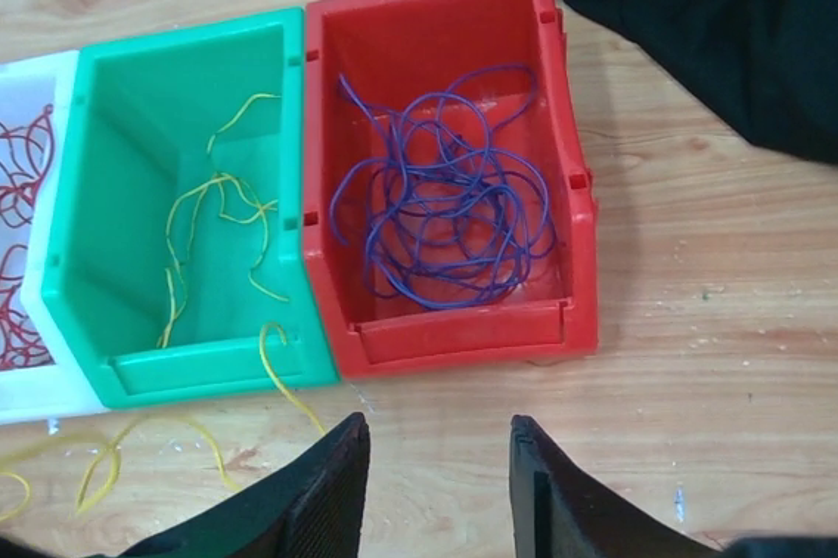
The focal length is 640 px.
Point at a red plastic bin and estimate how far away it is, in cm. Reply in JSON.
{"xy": [404, 45], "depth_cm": 32.6}
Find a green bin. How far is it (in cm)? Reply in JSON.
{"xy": [165, 84], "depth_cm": 33.7}
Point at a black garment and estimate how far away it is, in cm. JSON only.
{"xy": [825, 74], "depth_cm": 29.0}
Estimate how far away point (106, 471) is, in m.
0.334
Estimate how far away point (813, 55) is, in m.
0.290
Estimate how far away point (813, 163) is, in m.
0.329
